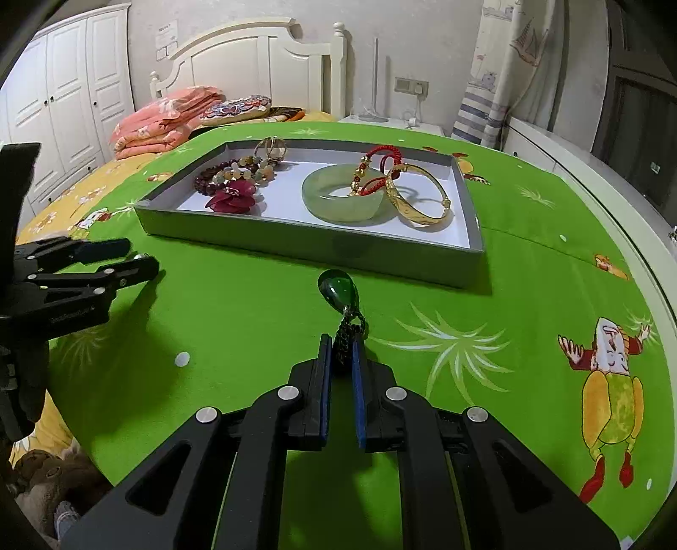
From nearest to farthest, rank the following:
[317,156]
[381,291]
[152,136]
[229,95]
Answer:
1. [381,291]
2. [317,156]
3. [152,136]
4. [229,95]

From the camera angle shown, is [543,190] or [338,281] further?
[543,190]

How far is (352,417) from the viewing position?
0.11 metres

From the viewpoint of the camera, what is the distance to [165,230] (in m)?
0.19

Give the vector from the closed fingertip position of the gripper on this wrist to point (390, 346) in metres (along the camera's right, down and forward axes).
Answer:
(0.025, -0.001, 0.003)

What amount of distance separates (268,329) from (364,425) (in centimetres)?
8.7

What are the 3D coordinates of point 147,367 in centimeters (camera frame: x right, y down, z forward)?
(-11.5, 5.2, 11.8)

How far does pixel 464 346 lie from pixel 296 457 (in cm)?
10.3

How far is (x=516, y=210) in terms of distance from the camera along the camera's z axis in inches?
9.32

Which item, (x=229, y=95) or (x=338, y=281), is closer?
(x=338, y=281)

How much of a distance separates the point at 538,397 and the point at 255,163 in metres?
0.34

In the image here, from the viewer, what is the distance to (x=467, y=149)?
37.4cm

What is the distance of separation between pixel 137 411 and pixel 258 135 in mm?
472

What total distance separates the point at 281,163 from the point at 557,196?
16.31 inches

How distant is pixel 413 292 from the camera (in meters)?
0.16

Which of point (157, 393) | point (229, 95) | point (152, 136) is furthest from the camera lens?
point (229, 95)

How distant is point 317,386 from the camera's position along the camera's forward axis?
0.277ft

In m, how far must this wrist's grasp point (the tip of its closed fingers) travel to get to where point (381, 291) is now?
0.05

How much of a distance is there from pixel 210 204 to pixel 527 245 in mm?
285

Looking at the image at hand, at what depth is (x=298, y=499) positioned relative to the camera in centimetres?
8.0

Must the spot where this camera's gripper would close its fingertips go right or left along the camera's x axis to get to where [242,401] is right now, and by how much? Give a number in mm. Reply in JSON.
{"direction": "left", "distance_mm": 49}

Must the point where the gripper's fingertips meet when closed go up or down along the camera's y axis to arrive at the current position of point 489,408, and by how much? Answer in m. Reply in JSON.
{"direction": "down", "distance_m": 0.029}

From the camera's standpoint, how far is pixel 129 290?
15.8cm

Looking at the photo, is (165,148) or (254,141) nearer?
(254,141)

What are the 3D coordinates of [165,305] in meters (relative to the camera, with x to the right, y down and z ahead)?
(-0.120, 0.018, 0.149)

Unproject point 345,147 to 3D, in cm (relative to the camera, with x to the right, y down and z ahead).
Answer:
(0.5, -15.3, 27.4)

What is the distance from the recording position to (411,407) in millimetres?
70
